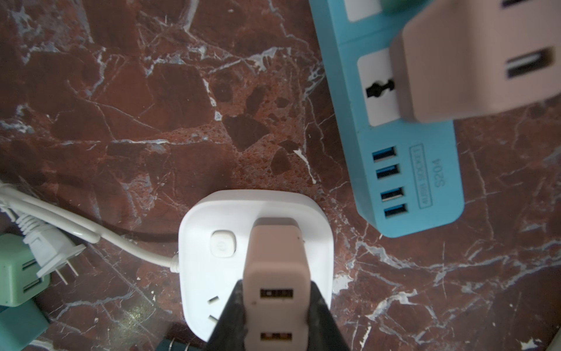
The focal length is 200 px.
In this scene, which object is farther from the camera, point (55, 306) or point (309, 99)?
point (55, 306)

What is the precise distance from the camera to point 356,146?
112 mm

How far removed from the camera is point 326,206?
5.75 inches

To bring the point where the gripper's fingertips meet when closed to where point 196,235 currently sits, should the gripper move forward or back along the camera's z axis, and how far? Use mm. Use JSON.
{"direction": "forward", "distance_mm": 28}

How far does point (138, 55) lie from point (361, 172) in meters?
0.163

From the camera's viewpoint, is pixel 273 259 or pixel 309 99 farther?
pixel 309 99

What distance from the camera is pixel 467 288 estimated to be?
0.494 ft

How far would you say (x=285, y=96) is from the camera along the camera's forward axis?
0.443 ft

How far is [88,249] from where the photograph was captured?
162 mm

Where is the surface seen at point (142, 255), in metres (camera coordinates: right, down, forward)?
(-0.099, 0.056, 0.150)

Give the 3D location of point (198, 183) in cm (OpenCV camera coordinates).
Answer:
(-5.5, 0.5, 14.8)

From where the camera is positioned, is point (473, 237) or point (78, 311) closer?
point (473, 237)

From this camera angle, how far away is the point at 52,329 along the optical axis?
17.8cm

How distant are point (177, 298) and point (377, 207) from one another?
0.169 m

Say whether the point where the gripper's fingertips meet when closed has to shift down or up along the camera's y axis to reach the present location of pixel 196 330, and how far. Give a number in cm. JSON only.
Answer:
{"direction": "down", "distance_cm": 4.7}

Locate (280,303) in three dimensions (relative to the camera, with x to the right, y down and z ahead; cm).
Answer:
(0.3, 4.4, 7.3)

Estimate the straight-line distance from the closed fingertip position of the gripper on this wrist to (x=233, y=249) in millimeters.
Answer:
36

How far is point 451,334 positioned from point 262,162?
197 mm

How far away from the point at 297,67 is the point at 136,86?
0.112 metres

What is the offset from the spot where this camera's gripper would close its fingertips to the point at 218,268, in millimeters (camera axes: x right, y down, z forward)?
(-34, 4, 31)

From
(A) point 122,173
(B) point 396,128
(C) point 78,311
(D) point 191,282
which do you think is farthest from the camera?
(C) point 78,311

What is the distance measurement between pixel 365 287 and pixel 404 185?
89 millimetres

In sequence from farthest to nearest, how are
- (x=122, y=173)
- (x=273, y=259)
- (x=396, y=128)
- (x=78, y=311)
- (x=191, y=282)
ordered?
(x=78, y=311) > (x=122, y=173) > (x=191, y=282) > (x=396, y=128) > (x=273, y=259)

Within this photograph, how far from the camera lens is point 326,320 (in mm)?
68

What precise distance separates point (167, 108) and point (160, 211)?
0.240ft

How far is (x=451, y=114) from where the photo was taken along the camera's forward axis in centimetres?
7.4

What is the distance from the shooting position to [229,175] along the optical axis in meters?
0.146
